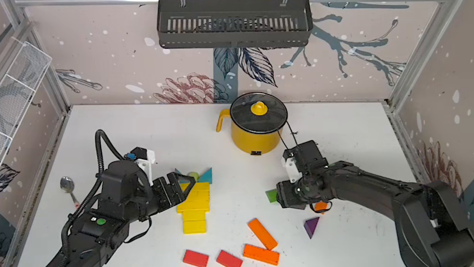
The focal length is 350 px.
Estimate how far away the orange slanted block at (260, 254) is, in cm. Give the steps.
Endpoints: (243, 248), (278, 259)
Real size ≈ 9.2 cm
Size in pixels = sqrt((278 - 243)^2 + (259 - 248)^2) = 37 px
Depth = focal length * real size / size in pixels = 350 * 9.2 / 37 = 87.0 cm
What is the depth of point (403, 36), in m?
1.068
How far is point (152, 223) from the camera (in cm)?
71.4
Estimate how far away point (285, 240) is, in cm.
91.1
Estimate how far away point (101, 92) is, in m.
1.231
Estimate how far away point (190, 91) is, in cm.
123.3
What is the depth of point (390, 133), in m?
1.165
